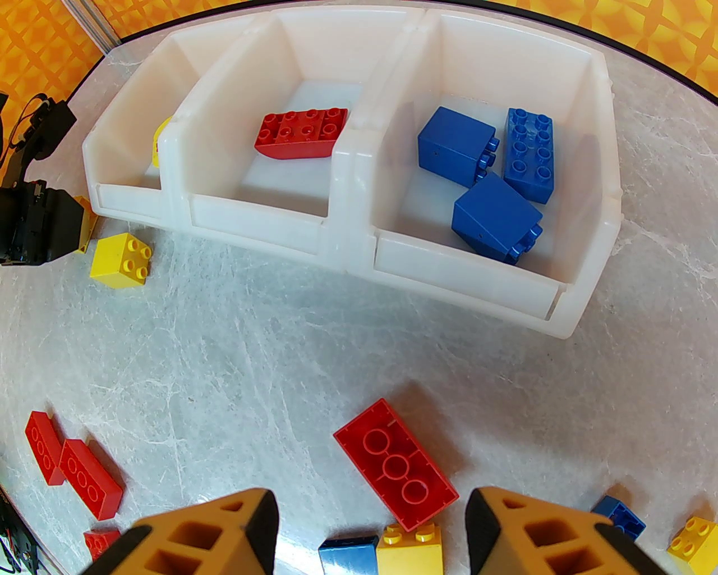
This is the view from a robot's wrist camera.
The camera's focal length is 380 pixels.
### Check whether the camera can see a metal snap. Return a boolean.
False

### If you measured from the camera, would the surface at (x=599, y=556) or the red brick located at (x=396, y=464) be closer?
The surface at (x=599, y=556).

